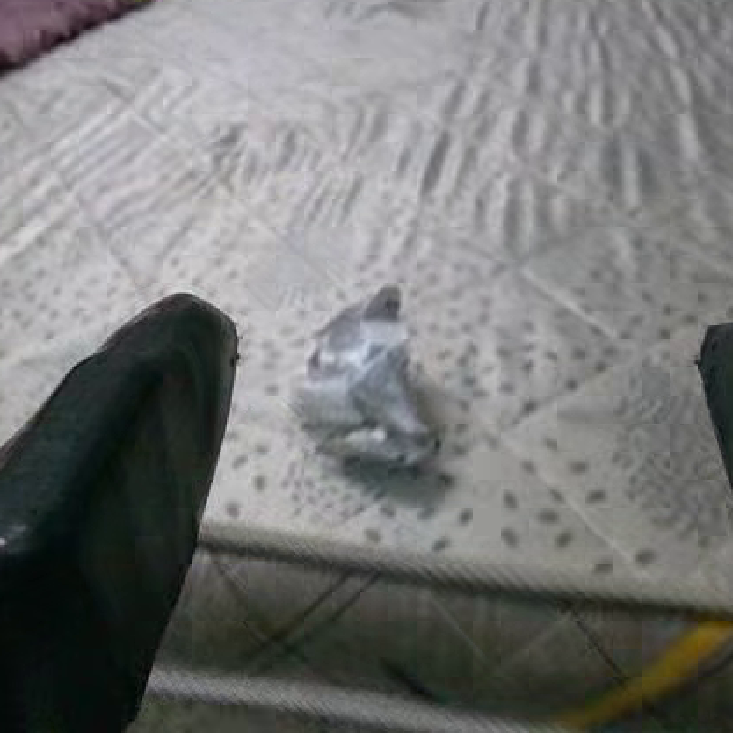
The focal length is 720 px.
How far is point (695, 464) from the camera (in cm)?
31.6
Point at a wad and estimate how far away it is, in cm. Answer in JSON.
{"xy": [366, 385], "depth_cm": 30.2}
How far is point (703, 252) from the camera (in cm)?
44.8
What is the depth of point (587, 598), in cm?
27.3
